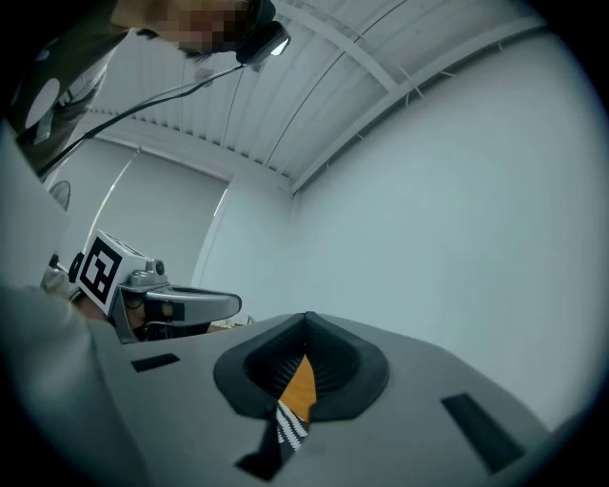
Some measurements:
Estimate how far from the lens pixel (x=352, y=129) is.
The camera sees pixel (x=352, y=129) at a depth of 116 cm.
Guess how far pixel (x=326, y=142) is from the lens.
Pixel (x=326, y=142) sits 151 cm from the camera.
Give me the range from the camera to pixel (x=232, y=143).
As far as I can tell, pixel (x=232, y=143) is 163 cm from the camera.
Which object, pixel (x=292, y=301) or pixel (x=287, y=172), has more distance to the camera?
Between pixel (x=287, y=172) and pixel (x=292, y=301), the one that lies farther from the camera is pixel (x=287, y=172).
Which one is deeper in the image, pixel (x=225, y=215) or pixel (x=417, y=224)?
Comparing pixel (x=225, y=215) and pixel (x=417, y=224), the more distant object is pixel (x=225, y=215).
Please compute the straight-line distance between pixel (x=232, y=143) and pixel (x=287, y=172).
As the crow flies, pixel (x=232, y=143) to pixel (x=287, y=172) is 91 cm.
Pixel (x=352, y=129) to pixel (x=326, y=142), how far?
The Euclidean distance from pixel (x=352, y=129) to pixel (x=326, y=142) measures 42 cm.
